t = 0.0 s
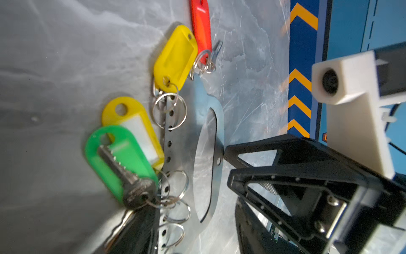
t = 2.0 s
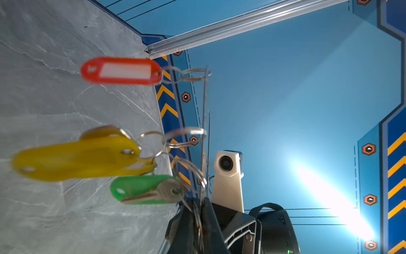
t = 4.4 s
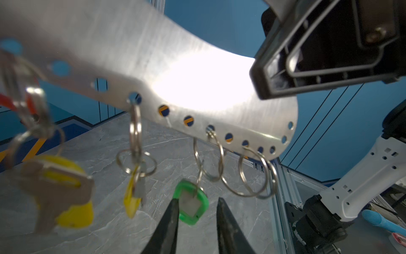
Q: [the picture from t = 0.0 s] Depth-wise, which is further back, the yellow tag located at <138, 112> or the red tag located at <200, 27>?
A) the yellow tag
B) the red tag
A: B)
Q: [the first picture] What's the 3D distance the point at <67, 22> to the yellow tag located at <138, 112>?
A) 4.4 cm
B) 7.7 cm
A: A)
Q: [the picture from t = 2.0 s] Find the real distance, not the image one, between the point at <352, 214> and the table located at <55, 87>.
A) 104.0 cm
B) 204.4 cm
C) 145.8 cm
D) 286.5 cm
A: A)
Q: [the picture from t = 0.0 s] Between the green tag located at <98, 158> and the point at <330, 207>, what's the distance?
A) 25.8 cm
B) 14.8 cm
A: B)
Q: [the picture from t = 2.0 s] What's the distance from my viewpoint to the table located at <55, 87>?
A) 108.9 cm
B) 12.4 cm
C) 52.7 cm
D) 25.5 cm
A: D)
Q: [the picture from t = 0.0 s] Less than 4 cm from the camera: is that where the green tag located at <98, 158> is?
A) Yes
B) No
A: B)
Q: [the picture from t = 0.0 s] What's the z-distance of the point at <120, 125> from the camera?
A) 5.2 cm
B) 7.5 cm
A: B)
